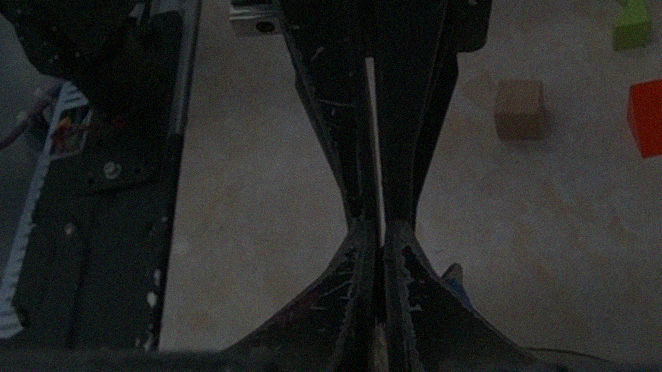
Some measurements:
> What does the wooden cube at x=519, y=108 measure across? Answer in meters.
0.033
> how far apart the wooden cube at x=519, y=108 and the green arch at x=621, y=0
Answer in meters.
0.144
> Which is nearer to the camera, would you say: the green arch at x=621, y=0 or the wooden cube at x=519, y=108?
wooden cube
